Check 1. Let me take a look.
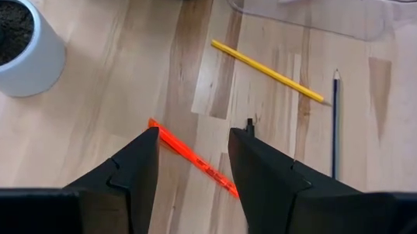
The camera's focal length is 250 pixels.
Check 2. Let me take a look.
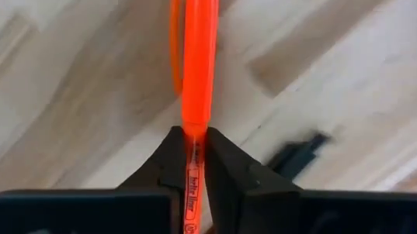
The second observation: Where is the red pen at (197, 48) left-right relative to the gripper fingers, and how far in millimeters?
left by 2

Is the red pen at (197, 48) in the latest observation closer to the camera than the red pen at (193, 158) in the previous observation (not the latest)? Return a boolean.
True

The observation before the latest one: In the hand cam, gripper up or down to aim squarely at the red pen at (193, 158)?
down

